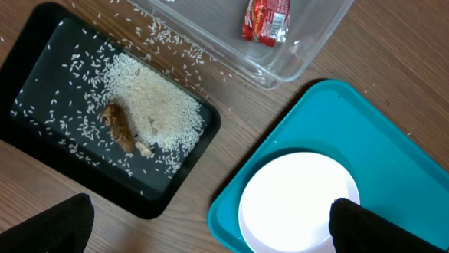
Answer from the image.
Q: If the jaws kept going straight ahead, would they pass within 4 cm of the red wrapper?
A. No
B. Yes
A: A
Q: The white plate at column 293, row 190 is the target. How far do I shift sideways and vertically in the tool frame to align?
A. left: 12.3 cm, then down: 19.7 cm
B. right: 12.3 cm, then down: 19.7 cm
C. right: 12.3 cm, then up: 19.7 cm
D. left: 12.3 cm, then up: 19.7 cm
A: B
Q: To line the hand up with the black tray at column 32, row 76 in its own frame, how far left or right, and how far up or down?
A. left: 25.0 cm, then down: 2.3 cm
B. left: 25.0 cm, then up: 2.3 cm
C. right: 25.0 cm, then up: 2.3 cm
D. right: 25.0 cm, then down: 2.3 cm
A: A
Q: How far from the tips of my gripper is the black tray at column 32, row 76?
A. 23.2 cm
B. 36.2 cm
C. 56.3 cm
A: B
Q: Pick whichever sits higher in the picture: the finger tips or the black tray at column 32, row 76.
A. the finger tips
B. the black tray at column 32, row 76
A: B
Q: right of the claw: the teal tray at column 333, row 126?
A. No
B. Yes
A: B
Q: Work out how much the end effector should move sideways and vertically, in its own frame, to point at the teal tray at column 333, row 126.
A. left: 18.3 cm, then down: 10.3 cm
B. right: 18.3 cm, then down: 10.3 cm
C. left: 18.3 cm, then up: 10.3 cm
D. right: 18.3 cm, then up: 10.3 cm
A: B
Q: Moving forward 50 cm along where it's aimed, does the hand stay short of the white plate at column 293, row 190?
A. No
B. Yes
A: A
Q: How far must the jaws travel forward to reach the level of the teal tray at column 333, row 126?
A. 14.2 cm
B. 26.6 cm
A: B
